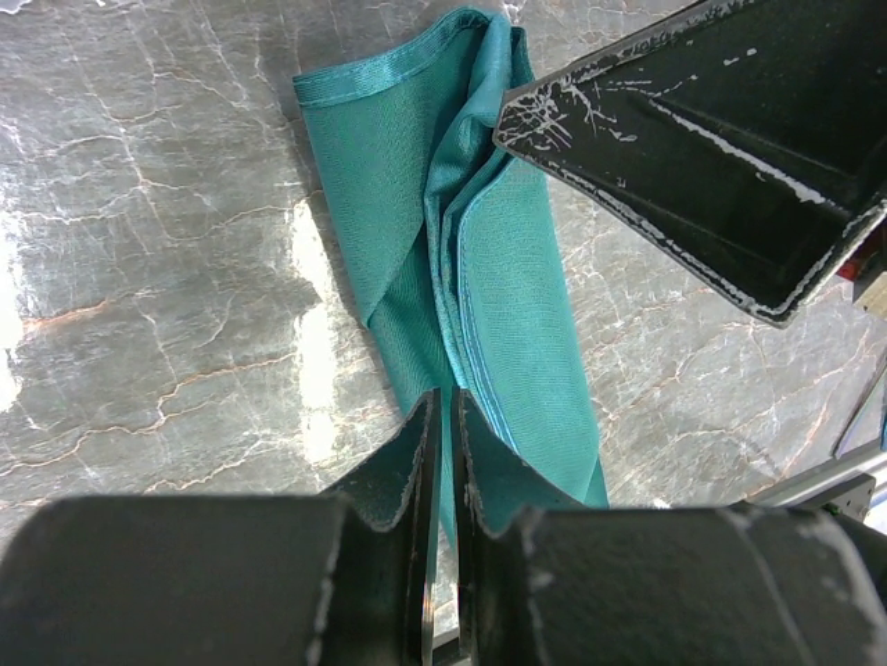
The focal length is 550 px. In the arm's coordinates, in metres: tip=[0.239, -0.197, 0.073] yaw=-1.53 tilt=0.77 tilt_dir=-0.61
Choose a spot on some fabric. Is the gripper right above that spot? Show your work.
Fabric: pixel (441, 218)
Where the gripper would land: (358, 342)
Offset right in the image ≈ 0.023 m
Offset up in the image ≈ 0.046 m
Image right, in the arm's axes = (cos(yaw), sin(yaw)) = (cos(-1.53), sin(-1.53)) = (0.041, -0.999)
Image up, in the arm's axes = (-sin(yaw), cos(yaw)) = (0.999, 0.041)
Move = offset right × image right + offset up × image up = 0.023 × (0.041, -0.999) + 0.046 × (0.999, 0.041) = (0.047, -0.021) m
New position = tip + move = (0.239, -0.197) + (0.047, -0.021) = (0.286, -0.218) m
Length of the move = √(0.047² + (-0.021)²) = 0.051 m
Lined up (within 0.02 m)? 0.051 ≥ 0.02, so no
